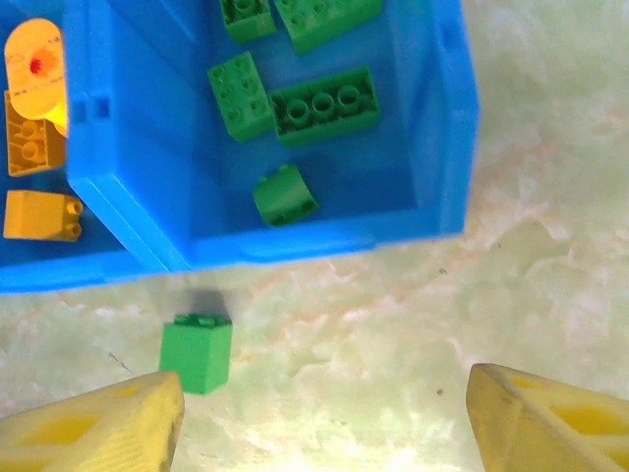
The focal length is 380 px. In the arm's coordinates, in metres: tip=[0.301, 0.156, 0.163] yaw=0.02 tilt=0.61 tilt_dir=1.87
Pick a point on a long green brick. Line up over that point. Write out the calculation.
Long green brick: pixel (313, 22)
Where the gripper would land: (368, 329)
Offset right in the picture ≈ -0.025 m
Offset up in the picture ≈ 0.196 m
Picture right, in the arm's axes = (cos(yaw), sin(yaw)) = (cos(0.02), sin(0.02)) = (1.000, 0.020)
Picture up, in the arm's axes = (-sin(yaw), cos(yaw)) = (-0.020, 1.000)
Move = offset right × picture right + offset up × picture up = -0.025 × (1.000, 0.020) + 0.196 × (-0.020, 1.000) = (-0.029, 0.196) m
New position = tip + move = (0.301, 0.156) + (-0.029, 0.196) = (0.272, 0.352) m
Length of the move = √((-0.029)² + 0.196²) = 0.198 m
Already lined up (within 0.02 m)? 0.198 ≥ 0.02, so no
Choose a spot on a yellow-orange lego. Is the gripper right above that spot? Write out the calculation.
Yellow-orange lego: pixel (35, 215)
Where the gripper would land: (368, 329)
Offset right in the picture ≈ -0.215 m
Offset up in the picture ≈ 0.077 m
Picture right, in the arm's axes = (cos(yaw), sin(yaw)) = (cos(0.02), sin(0.02)) = (1.000, 0.020)
Picture up, in the arm's axes = (-sin(yaw), cos(yaw)) = (-0.020, 1.000)
Move = offset right × picture right + offset up × picture up = -0.215 × (1.000, 0.020) + 0.077 × (-0.020, 1.000) = (-0.217, 0.073) m
New position = tip + move = (0.301, 0.156) + (-0.217, 0.073) = (0.084, 0.229) m
Length of the move = √((-0.217)² + 0.073²) = 0.229 m
Lined up (within 0.02 m)? 0.229 ≥ 0.02, so no
